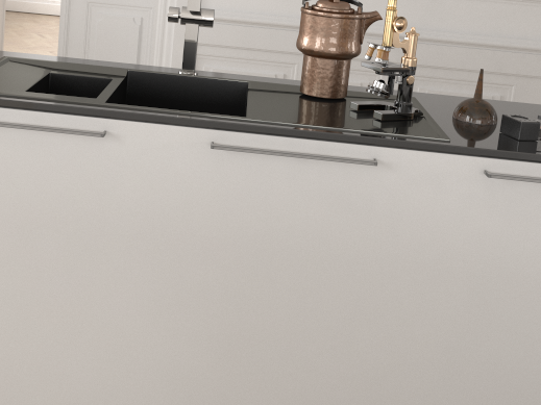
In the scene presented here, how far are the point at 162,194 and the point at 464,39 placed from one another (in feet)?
10.4

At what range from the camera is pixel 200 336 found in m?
2.23

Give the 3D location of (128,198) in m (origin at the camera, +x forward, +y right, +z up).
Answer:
(2.13, -0.33, 0.01)

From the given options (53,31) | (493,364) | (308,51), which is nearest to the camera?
(493,364)

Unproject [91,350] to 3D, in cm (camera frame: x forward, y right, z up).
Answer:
(224, -43, -35)

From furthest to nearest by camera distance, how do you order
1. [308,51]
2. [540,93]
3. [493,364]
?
[540,93]
[308,51]
[493,364]

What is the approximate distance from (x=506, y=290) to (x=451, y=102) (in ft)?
2.02

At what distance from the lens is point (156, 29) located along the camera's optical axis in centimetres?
491

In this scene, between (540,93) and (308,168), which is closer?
(308,168)

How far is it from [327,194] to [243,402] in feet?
1.81

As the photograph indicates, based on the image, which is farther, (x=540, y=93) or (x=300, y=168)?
(x=540, y=93)

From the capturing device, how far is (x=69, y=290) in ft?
7.21

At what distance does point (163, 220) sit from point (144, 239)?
7 centimetres

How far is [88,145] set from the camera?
2.09 meters

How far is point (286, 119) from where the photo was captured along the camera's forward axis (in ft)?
7.23

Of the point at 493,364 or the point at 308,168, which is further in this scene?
the point at 493,364

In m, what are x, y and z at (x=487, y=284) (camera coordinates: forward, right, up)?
(2.20, 0.49, -0.18)

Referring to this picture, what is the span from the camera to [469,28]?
4.93 meters

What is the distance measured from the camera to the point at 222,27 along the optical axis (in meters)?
4.88

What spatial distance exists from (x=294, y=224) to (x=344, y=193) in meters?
0.14

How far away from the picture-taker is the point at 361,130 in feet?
6.96

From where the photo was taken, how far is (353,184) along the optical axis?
2122 mm

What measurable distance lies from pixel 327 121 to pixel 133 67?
683mm
